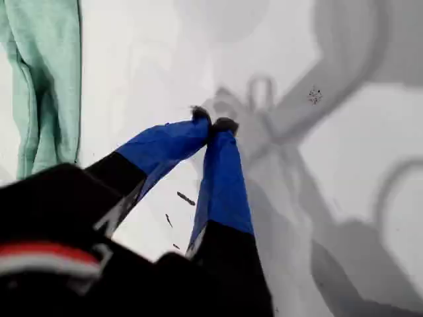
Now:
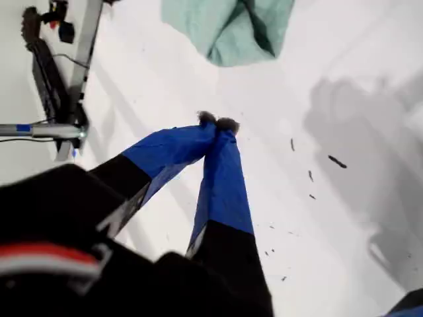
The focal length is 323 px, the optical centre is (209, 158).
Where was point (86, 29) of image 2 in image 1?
out of view
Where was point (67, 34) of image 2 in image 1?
out of view
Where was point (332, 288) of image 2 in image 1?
out of view
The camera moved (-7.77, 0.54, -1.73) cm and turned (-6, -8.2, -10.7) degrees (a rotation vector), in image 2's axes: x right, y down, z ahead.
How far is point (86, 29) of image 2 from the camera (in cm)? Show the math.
Same point in image 1: out of view, so can't triangulate
Depth by eye ≈ 54.6 cm
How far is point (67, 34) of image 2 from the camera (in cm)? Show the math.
Same point in image 1: out of view, so can't triangulate
Depth by eye ≈ 58.2 cm
